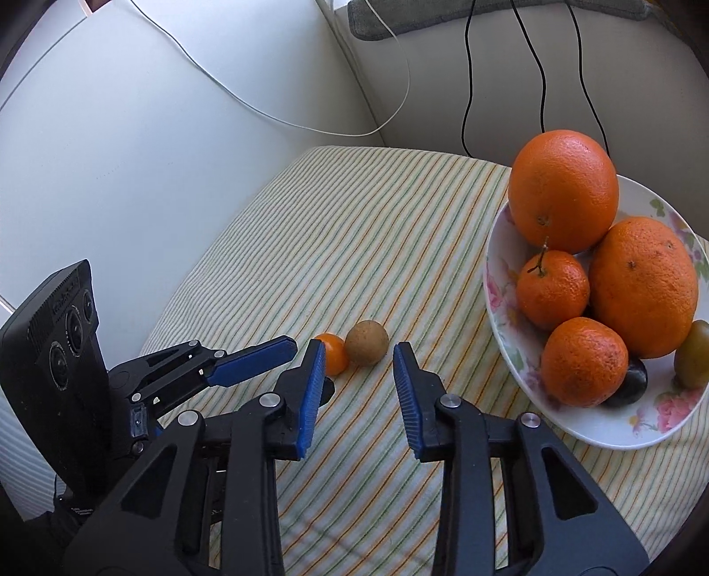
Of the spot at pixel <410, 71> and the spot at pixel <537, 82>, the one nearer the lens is the spot at pixel <537, 82>.
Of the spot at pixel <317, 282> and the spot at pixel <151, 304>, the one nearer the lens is the spot at pixel <317, 282>.
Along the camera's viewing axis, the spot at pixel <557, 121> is 225 mm out.
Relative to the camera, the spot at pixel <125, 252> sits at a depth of 242 mm.
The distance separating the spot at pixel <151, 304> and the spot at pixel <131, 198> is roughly 141 mm.
